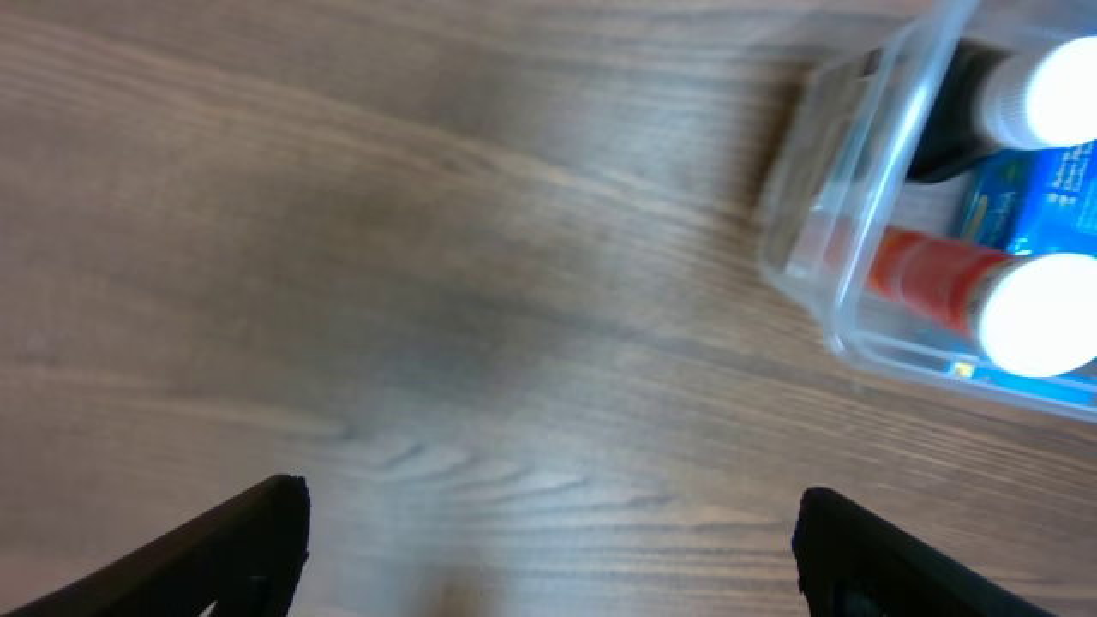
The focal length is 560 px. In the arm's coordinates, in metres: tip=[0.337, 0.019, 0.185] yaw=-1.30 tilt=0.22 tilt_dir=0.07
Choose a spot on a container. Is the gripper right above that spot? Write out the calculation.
Container: pixel (835, 196)
Going straight down, the gripper lands at: (531, 286)
Gap right in the image ≈ 0.109 m
Gap up in the image ≈ 0.050 m
Image right, in the arm's axes = (cos(yaw), sin(yaw)) = (cos(-1.30), sin(-1.30)) = (0.267, -0.964)
Image up, in the arm's axes = (-sin(yaw), cos(yaw)) = (0.964, 0.267)
Move = gap right * image right + gap up * image up = 0.109 * (0.267, -0.964) + 0.050 * (0.964, 0.267) = (0.077, -0.092) m
Goal = tip + move = (0.337, 0.019) + (0.077, -0.092) = (0.414, -0.073) m
Distance to move = sqrt(0.077^2 + (-0.092)^2) = 0.120 m
Lined up (within 0.02 m)? 0.120 >= 0.02, so no
